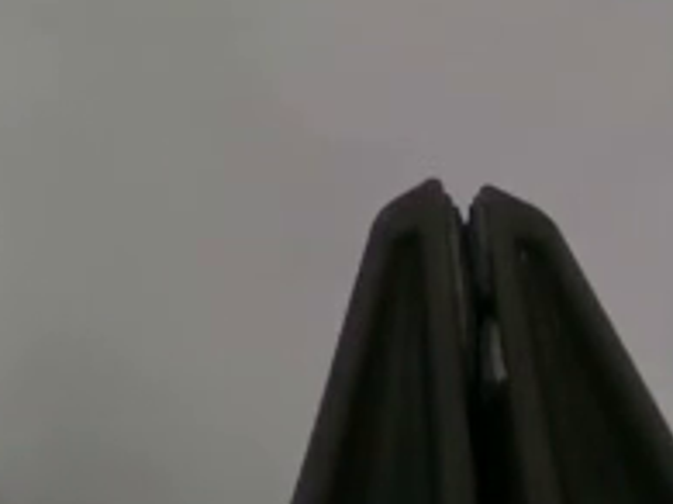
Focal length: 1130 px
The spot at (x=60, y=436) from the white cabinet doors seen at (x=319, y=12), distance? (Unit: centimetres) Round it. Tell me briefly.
Somewhere around 25 cm.
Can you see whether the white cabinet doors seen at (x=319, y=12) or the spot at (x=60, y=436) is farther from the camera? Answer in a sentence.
The spot at (x=60, y=436) is further away.
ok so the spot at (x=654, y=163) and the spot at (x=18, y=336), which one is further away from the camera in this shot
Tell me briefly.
The spot at (x=18, y=336).
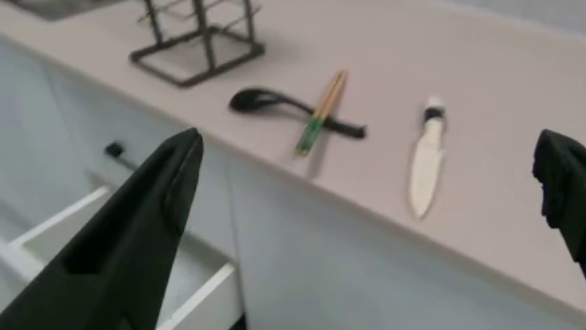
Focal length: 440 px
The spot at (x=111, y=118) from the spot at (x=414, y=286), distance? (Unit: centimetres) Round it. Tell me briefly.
Somewhere around 45 cm.
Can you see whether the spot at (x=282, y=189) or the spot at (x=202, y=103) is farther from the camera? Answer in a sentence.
The spot at (x=202, y=103) is further away.
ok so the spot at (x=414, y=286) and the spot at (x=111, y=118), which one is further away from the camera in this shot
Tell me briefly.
The spot at (x=111, y=118).
